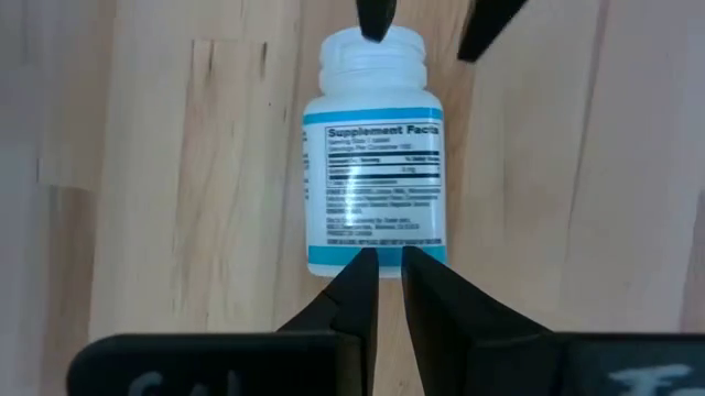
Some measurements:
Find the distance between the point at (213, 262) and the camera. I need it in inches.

Around 6.7 in.

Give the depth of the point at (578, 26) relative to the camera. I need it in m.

Around 0.140 m.

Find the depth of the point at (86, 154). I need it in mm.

Around 181 mm.

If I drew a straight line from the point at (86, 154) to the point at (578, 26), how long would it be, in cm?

Around 23.5 cm.

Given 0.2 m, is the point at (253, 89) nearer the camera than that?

Yes.

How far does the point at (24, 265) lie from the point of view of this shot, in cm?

Around 19.0 cm.

